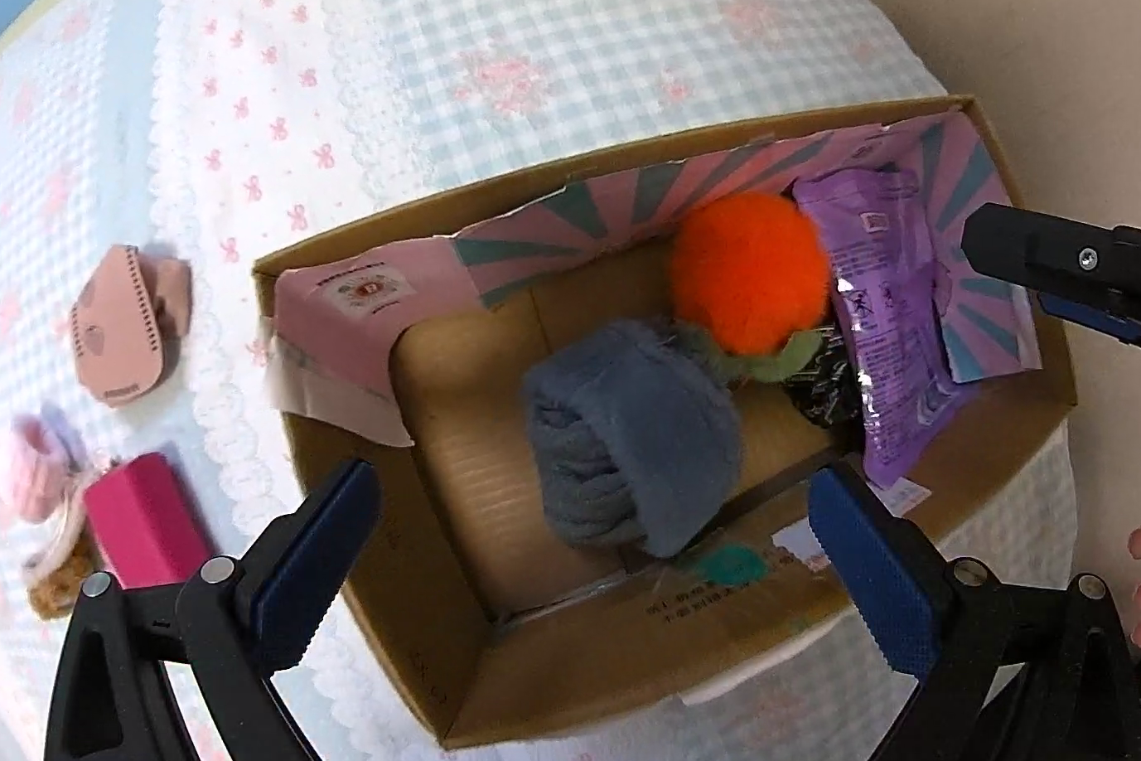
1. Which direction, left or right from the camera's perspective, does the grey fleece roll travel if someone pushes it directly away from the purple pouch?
left
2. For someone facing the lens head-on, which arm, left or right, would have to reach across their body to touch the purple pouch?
right
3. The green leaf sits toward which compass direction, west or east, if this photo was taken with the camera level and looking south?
west
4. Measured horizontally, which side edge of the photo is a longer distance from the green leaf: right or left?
left
